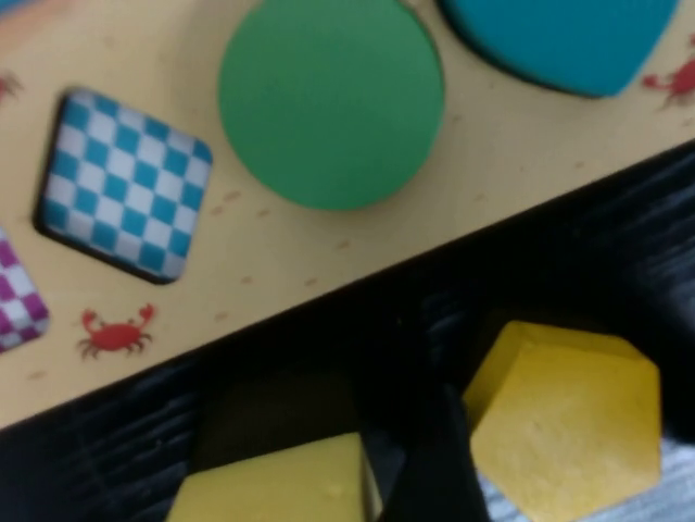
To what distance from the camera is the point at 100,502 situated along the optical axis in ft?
0.484

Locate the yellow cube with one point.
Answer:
(273, 491)

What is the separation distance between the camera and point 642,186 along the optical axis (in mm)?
135

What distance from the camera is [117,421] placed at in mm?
143

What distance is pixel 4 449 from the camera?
0.144 meters

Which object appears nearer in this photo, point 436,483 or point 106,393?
point 436,483

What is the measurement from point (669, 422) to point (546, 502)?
0.042m

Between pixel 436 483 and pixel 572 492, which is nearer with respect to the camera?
pixel 436 483

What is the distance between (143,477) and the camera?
0.146 metres

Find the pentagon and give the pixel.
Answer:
(570, 418)

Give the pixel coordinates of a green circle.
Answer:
[331, 100]

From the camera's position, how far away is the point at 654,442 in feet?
0.398

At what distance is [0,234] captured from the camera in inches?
5.03

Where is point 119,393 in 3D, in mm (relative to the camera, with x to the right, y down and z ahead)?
(-49, 27, 142)

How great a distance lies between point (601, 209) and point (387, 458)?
0.069m

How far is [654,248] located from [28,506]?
0.478ft

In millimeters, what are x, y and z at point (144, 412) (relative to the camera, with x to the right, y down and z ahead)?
(-44, 31, 143)

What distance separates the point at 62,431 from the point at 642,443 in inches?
4.61

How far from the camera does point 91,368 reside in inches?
5.29
